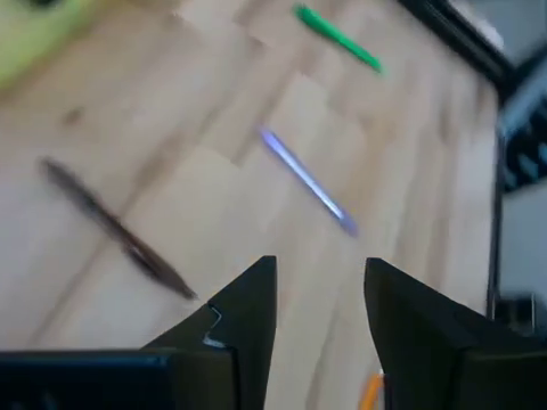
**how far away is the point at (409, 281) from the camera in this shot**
Around 8.5 cm.

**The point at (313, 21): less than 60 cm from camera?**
Yes.

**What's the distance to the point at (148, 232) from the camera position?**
27.4 cm or so.

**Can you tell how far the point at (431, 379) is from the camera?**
6.6 cm or so.

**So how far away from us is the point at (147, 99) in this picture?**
31.4 cm.

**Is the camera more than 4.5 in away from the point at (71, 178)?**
Yes.

